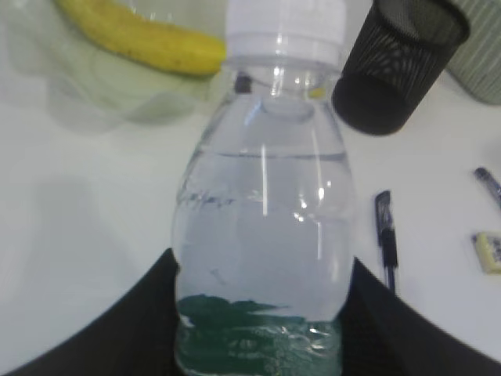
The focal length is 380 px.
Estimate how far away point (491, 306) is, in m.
0.294
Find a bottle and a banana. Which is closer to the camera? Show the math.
Bottle: at (261, 233), depth: about 9.5 cm
Banana: at (167, 47), depth: about 34.9 cm
Depths: 9.5 < 34.9
Closer: bottle
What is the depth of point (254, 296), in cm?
9.4
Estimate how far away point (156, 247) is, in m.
0.278
